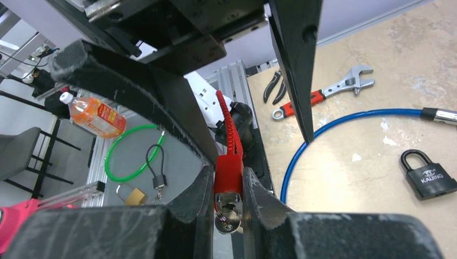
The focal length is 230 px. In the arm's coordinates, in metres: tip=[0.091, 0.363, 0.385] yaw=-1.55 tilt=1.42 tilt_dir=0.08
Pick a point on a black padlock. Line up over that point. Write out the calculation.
Black padlock: at (431, 178)
Spot straight below the gripper: (229, 174)
Gap right in the image ≈ 0.220 m
Gap up in the image ≈ 0.091 m
Image right, in the arm's axes = (cos(yaw), sin(yaw)) = (cos(-1.55), sin(-1.55)) = (0.021, -1.000)
Image up, in the arm's axes = (-sin(yaw), cos(yaw)) = (1.000, 0.021)
Move = gap right × image right + gap up × image up = 0.220 × (0.021, -1.000) + 0.091 × (1.000, 0.021) = (0.096, -0.218) m
Target = tip + move = (0.091, 0.363) + (0.096, -0.218) = (0.187, 0.145) m
Length of the move = √(0.096² + (-0.218)²) = 0.238 m
Lined up before the move (within 0.02 m)? 0.238 ≥ 0.02, so no
